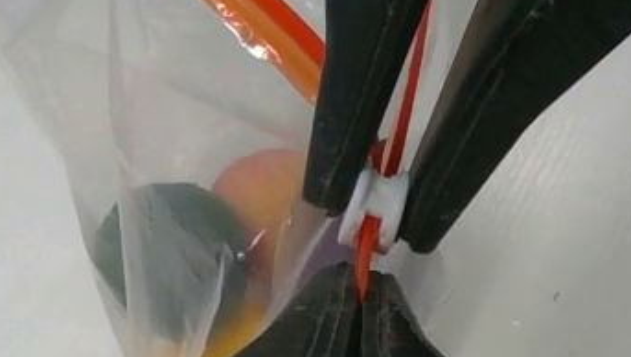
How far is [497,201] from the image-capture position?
1.311ft

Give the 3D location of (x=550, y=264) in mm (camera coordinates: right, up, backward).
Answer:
(115, -42, -379)

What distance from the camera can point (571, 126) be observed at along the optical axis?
41.4 centimetres

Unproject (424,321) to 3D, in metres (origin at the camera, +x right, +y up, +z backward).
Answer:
(0.052, -0.068, -0.375)

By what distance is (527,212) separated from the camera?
15.54 inches

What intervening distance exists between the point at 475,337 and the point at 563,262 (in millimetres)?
58

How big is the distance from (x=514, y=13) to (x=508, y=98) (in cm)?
1.4

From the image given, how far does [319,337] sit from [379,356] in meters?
0.011

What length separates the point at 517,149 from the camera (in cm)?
41.2

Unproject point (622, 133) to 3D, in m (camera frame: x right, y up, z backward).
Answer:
(0.162, 0.024, -0.407)

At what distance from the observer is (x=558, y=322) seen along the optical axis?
365mm

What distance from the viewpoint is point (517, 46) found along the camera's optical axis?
109 millimetres

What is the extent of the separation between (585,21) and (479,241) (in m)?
0.295

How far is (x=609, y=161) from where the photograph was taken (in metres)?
0.401

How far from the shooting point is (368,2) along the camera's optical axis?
0.369 feet

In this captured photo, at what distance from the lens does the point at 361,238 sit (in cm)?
14.4
